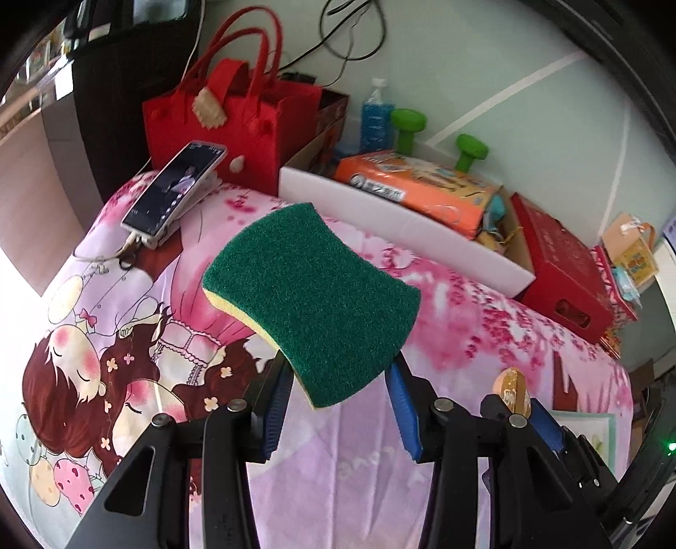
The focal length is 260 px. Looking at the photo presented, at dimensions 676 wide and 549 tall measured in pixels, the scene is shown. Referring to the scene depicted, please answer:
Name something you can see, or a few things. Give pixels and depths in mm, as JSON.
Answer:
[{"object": "sponge", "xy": [313, 304], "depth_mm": 112}]

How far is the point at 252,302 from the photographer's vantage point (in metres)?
0.109

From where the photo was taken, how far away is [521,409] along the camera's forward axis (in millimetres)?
147

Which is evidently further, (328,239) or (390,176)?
(390,176)

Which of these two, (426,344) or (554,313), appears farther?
(554,313)

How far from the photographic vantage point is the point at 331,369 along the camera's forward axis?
102mm

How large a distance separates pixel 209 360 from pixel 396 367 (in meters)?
0.173

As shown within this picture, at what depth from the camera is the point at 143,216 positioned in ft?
0.795

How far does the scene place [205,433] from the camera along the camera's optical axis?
5.9 cm

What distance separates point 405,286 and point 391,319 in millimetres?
19

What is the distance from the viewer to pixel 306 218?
0.131 metres

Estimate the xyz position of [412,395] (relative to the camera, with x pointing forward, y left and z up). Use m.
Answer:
(0.080, -0.026, -0.036)

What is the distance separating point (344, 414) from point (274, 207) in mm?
263

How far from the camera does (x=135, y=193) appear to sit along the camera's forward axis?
270mm

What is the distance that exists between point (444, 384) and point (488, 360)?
7.5 centimetres

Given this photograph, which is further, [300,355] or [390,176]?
[390,176]

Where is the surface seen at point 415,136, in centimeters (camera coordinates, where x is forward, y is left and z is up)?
(49.8, -18.1, 35.3)

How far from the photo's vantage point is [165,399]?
0.565 ft
